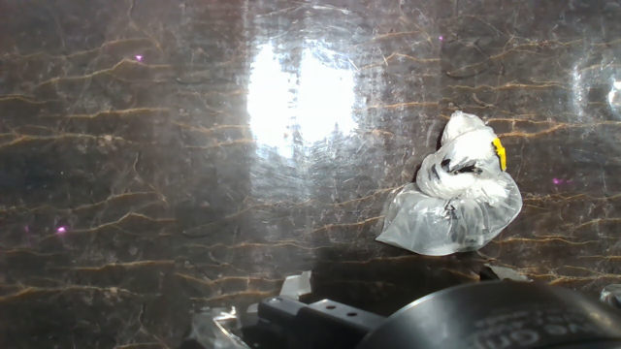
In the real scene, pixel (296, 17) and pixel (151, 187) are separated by 0.213 meters, point to point.
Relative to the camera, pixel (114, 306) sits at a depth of 0.425 meters.
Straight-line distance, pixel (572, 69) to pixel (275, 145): 0.293 meters.
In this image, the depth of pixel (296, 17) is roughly 0.420 meters.
